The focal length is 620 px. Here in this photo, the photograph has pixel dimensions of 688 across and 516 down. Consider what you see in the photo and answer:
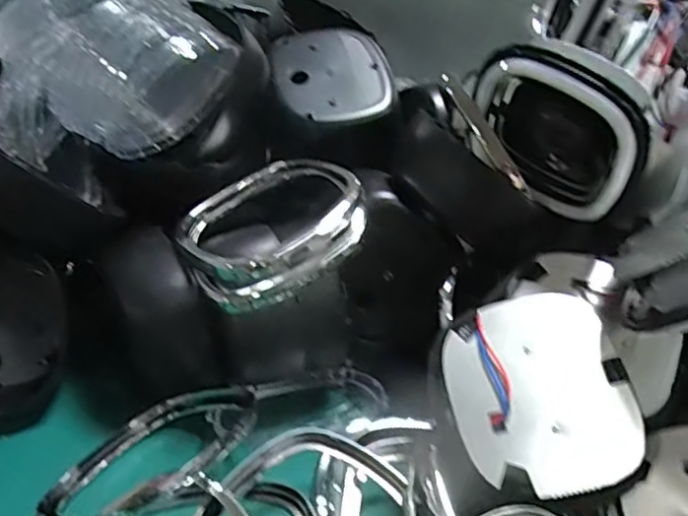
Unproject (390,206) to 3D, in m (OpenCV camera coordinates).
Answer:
(0.041, -0.046, 0.551)

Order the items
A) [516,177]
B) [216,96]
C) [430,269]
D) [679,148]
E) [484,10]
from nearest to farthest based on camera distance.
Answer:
[679,148], [516,177], [430,269], [216,96], [484,10]

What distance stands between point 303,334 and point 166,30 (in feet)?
0.860

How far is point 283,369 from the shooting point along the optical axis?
1.707 ft

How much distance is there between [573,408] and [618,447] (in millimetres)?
33

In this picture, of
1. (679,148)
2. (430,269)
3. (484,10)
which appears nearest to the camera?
(679,148)

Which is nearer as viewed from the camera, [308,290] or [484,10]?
[308,290]

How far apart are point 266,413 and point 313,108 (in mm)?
283

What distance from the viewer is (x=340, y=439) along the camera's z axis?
18.02 inches

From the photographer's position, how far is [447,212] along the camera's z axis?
55.5cm

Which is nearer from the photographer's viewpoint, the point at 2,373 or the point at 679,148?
the point at 679,148

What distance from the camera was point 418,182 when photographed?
0.551 metres

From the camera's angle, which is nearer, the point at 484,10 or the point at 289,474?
the point at 289,474

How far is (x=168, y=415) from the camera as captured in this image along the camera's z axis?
1.715 feet

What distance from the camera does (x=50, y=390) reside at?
533 mm

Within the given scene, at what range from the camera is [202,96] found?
2.017 ft

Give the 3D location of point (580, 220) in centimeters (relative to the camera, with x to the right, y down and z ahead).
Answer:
(18.7, -3.0, 49.6)

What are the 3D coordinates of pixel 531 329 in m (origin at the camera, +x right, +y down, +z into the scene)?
(0.126, 0.048, 0.419)

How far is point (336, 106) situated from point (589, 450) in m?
0.372

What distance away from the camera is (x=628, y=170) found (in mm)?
442

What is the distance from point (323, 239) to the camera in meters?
0.504

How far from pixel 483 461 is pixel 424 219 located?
9.31 inches

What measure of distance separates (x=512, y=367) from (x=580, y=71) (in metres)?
0.210
